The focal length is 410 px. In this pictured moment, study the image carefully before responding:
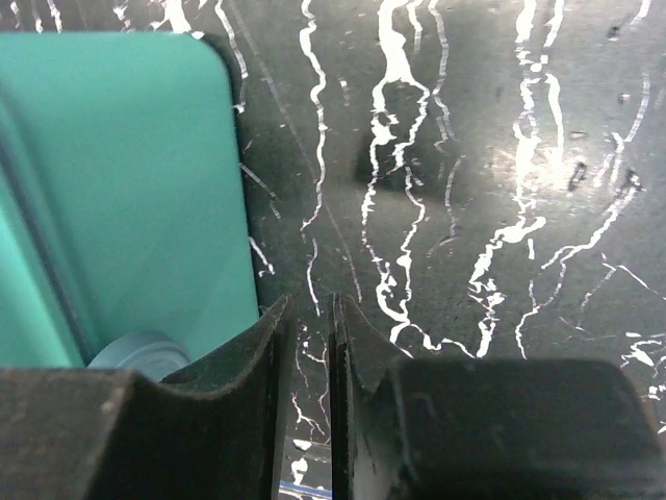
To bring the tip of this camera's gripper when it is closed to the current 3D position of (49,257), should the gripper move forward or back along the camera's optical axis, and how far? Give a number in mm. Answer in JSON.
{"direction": "back", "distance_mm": 41}

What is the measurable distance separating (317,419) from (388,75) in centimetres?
24.1

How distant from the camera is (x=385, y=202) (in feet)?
0.68

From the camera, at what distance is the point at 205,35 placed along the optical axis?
18.9 centimetres

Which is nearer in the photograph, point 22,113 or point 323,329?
point 22,113

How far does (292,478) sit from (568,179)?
1.057 feet

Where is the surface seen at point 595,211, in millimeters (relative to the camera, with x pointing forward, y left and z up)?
(185, -120, 19)

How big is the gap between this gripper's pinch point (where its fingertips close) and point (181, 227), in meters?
0.06

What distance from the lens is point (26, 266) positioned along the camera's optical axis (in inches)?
3.96

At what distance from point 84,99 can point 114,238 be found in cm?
4.2

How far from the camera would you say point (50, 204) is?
0.11 metres

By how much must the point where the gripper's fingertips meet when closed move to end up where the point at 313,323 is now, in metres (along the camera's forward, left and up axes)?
(0.111, 0.005, -0.027)

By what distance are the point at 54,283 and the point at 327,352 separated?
18.4 cm

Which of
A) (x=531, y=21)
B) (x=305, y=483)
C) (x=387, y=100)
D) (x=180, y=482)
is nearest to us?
(x=180, y=482)

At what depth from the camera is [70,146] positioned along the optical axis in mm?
111

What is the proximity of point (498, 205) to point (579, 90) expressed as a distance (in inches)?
2.25

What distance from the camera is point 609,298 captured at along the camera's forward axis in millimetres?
204

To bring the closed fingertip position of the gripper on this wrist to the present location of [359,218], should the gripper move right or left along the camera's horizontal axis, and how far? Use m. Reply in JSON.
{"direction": "right", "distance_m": 0.022}

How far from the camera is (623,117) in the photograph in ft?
0.54

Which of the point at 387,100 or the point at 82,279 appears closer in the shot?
the point at 82,279

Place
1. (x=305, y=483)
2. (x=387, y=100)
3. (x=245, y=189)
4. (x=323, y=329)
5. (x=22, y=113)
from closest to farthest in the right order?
(x=22, y=113) < (x=387, y=100) < (x=245, y=189) < (x=323, y=329) < (x=305, y=483)

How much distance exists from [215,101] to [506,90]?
126 mm

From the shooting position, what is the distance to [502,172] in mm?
187

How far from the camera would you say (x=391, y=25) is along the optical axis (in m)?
0.17

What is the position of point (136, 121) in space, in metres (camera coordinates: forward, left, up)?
(0.135, 0.066, 0.044)

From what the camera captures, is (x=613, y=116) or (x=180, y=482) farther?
(x=613, y=116)

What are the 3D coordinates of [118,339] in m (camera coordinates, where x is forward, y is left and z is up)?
(0.125, 0.066, -0.026)
